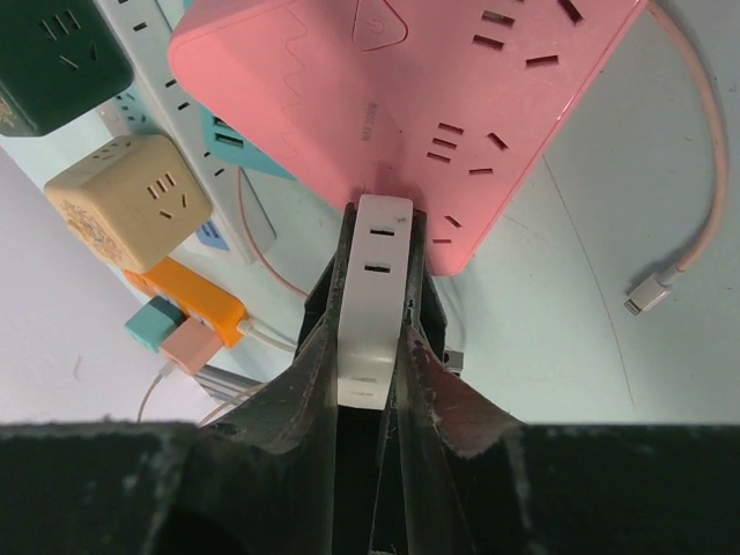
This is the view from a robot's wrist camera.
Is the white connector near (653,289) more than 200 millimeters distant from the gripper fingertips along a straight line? nope
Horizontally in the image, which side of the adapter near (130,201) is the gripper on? right
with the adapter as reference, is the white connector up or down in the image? down
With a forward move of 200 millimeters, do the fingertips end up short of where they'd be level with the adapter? nope
